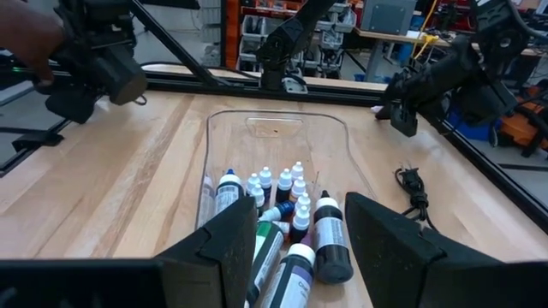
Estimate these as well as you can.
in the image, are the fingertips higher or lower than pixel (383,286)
Higher
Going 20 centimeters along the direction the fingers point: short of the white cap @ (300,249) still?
No
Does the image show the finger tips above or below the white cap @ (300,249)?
Above
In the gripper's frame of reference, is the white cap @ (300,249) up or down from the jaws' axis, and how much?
Down 11.8 centimeters
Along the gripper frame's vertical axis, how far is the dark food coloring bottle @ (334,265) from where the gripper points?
Down 12.3 centimeters
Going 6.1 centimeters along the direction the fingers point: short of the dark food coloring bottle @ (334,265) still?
Yes
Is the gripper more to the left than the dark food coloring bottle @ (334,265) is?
Yes
